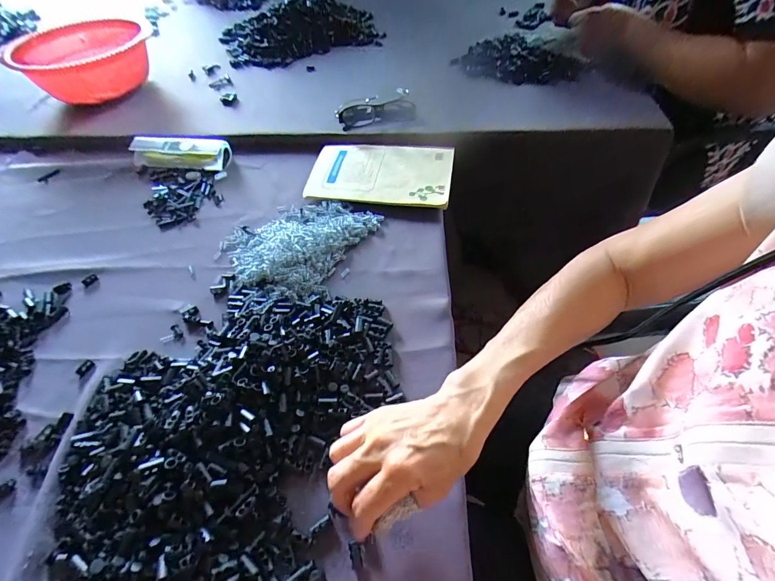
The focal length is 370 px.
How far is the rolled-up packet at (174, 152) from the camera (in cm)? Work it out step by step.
Opposite edges: (128, 149), (232, 155)
True size ≈ 16.8 cm
Apparent size = sqrt((232 - 128)^2 + (155 - 149)^2) = 104 px
Depth = focal length * true size / apparent size = 370 * 16.8 / 104 = 59.8 cm
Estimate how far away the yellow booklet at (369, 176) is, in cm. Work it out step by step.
Opposite edges: (312, 169), (451, 178)
True size ≈ 20.5 cm
Apparent size = sqrt((451 - 312)^2 + (178 - 169)^2) = 139 px
Depth = focal length * true size / apparent size = 370 * 20.5 / 139 = 54.6 cm
